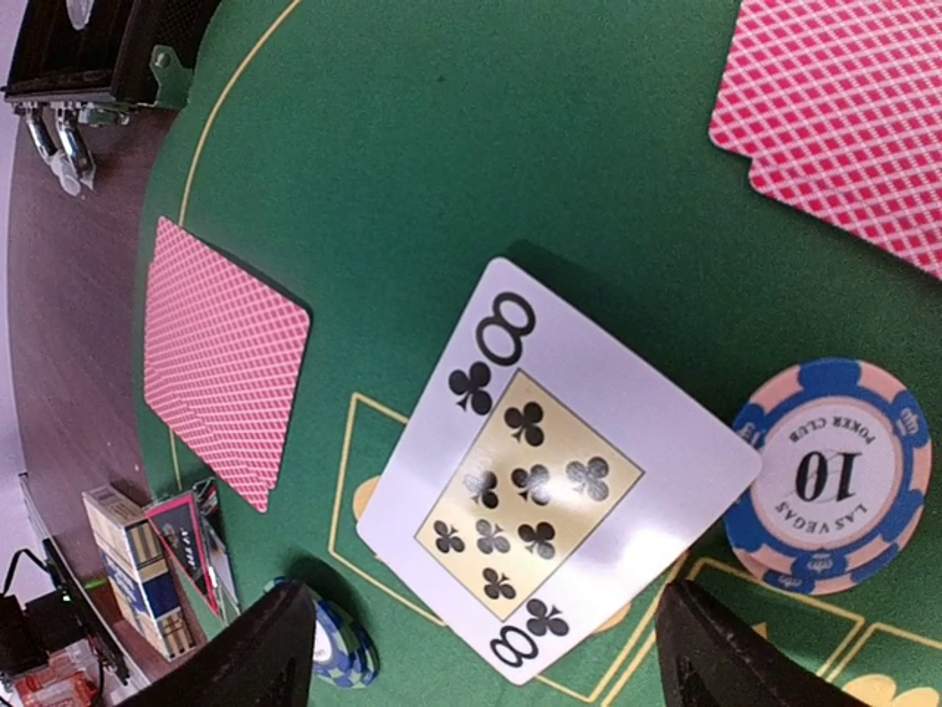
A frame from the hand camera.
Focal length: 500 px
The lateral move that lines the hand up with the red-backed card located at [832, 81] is 6.0 centimeters to the right.
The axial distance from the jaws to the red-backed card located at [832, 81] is 1.5 centimeters.
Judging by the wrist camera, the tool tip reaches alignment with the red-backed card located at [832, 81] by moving up.
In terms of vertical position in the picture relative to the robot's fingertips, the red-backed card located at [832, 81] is further up.
